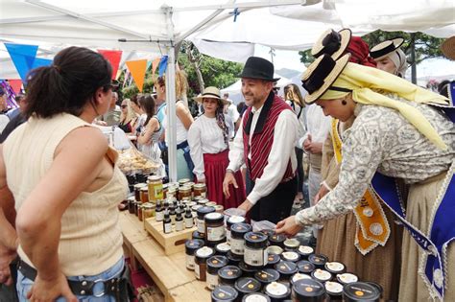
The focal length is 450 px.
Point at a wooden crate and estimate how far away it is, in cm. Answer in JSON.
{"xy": [170, 238], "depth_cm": 231.8}
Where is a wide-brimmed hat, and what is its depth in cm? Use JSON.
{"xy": [322, 76], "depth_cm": 195.8}
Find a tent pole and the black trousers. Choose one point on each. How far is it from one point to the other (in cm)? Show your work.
Tent pole: at (171, 97), depth ≈ 352.8 cm
Black trousers: at (274, 201), depth ≈ 287.6 cm
Difference across the image ≈ 105.3 cm
Depth difference = 352.8 - 287.6 = 65.2 cm
Straight-line distance = √(difference across the image² + depth difference²) = √(105.3² + 65.2²) = 123.9 cm
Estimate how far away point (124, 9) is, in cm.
316.4
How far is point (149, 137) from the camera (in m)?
4.313
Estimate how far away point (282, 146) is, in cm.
272.4
